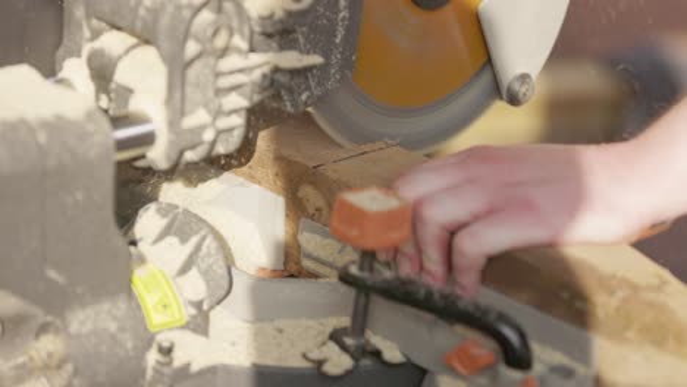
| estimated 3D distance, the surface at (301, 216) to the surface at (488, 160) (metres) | 0.20 |
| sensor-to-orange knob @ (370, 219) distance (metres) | 1.01 |
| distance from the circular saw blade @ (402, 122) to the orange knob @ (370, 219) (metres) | 0.48 |
